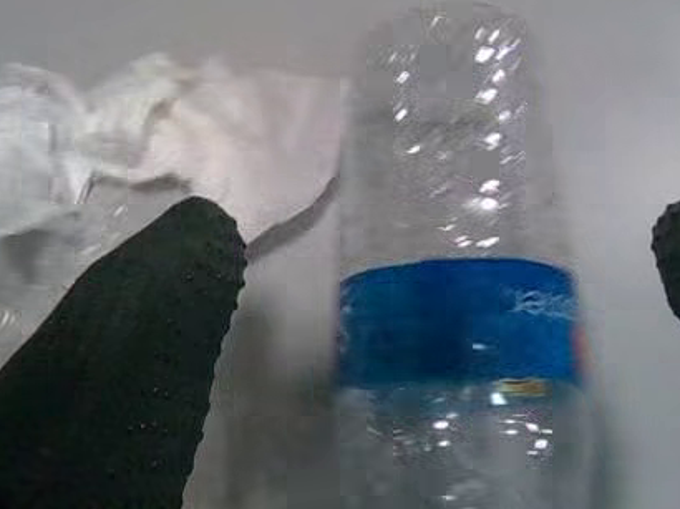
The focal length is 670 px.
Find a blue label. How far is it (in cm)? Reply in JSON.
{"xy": [480, 319], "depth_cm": 14.1}
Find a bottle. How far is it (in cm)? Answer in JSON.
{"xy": [465, 416], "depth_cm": 13.4}
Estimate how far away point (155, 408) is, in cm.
7.3
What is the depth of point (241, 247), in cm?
10.1
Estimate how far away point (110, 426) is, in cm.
6.5
